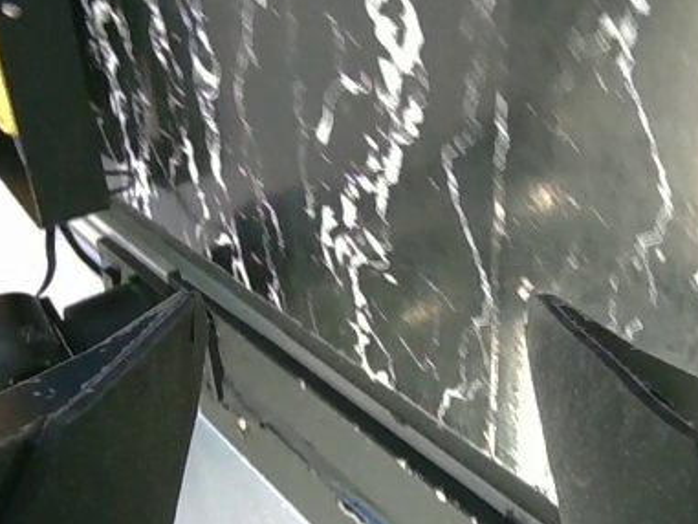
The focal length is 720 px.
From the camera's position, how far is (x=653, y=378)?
95mm

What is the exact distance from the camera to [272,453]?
0.50 m

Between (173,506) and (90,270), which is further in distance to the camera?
(90,270)

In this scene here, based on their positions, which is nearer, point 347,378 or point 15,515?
point 15,515

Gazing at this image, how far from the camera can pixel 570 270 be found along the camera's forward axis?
0.23m

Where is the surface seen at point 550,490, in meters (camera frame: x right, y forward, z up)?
(0.079, 0.285, -0.089)

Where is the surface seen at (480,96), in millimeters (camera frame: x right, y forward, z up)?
(44, 236, 55)

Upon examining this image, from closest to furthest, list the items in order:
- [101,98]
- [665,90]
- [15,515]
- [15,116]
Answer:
[15,515], [665,90], [15,116], [101,98]

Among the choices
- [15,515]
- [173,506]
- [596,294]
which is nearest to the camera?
[15,515]

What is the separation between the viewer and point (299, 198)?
0.35 meters

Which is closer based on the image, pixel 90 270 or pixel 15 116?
pixel 15 116

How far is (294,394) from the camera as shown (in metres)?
0.44

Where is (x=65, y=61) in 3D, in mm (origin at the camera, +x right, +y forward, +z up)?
(-185, 466, 131)

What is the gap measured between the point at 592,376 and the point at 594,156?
120 millimetres

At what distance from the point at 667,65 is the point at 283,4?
0.18 meters

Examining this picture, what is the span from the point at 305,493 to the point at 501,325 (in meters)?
0.26

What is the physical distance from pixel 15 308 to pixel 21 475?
47.8 cm

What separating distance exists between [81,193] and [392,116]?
0.31 m

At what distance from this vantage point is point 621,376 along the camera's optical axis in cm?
9.6

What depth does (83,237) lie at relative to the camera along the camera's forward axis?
696 millimetres

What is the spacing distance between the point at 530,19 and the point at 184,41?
0.24 metres

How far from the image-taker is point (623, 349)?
10.8 centimetres

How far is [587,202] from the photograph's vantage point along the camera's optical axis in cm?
21.8
